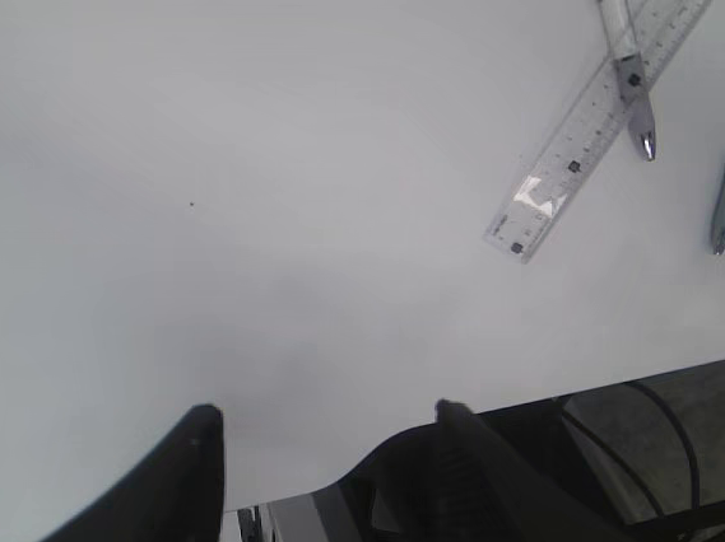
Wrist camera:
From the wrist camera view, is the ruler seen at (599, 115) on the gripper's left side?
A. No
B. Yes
A
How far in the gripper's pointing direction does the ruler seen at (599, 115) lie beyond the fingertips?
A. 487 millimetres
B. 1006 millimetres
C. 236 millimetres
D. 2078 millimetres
C
